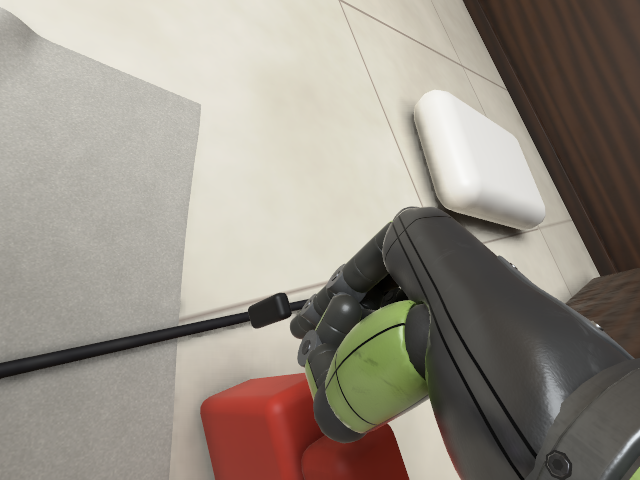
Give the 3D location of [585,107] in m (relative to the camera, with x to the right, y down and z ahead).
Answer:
(1.018, -0.508, 1.281)

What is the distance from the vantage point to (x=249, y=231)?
381mm

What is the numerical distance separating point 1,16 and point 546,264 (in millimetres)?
1152

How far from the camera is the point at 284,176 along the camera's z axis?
445 millimetres

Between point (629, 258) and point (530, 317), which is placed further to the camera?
point (629, 258)

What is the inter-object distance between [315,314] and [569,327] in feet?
0.388

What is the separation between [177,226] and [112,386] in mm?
147

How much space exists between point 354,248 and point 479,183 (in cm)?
31.1

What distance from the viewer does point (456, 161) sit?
0.633 meters

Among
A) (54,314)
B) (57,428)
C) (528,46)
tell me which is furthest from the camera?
(528,46)

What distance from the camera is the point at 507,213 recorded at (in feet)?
2.349

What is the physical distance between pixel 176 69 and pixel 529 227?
2.714 feet

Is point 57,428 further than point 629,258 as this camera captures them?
No

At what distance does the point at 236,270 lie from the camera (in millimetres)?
354

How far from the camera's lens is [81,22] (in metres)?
0.347

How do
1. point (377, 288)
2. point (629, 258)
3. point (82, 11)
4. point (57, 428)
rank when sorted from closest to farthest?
1. point (377, 288)
2. point (57, 428)
3. point (82, 11)
4. point (629, 258)

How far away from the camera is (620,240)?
124.4 cm

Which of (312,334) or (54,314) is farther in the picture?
(54,314)

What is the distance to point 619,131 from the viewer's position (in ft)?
3.991

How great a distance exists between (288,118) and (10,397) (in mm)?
423

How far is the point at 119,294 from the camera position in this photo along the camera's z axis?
27.9 cm

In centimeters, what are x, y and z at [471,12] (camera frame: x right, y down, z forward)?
(67.5, -101.4, 148.8)

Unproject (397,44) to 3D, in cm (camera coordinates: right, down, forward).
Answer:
(19.8, -49.9, 85.3)
